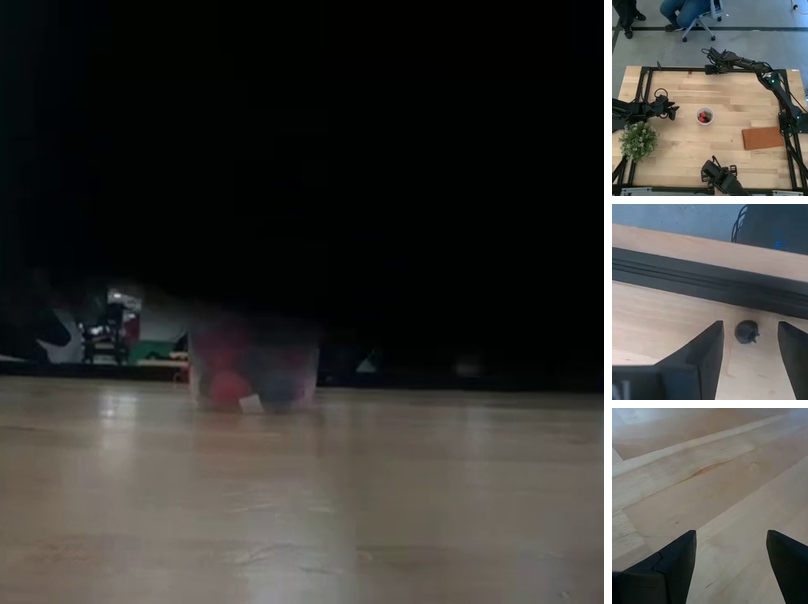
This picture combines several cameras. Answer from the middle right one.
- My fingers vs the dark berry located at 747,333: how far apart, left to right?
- Left: 0.4 cm.
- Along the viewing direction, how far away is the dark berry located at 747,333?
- 10.9 cm.
